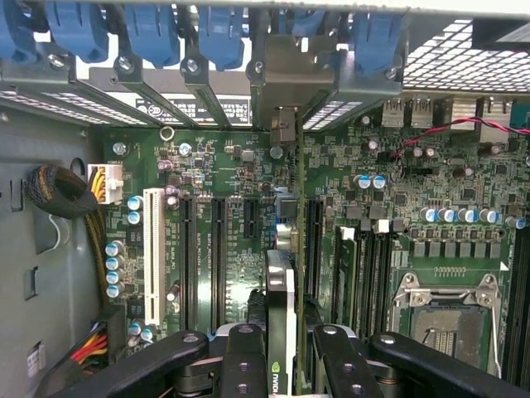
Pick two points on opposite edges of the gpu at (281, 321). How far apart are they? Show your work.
Real size ≈ 1.2 cm
Edge pixels: (267, 322), (296, 321)
Size in pixels = √((296 − 267)² + (322 − 321)²) = 29 px
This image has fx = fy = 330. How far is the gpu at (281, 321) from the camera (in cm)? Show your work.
Distance from the camera = focal length × real size / size in pixels = 330 × 1.2 / 29 = 13.7 cm
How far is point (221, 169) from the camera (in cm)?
21.1
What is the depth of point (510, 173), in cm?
21.6
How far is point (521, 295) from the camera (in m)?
0.22
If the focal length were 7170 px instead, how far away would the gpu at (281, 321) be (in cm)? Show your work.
Distance from the camera = focal length × real size / size in pixels = 7170 × 1.2 / 29 = 296.7 cm
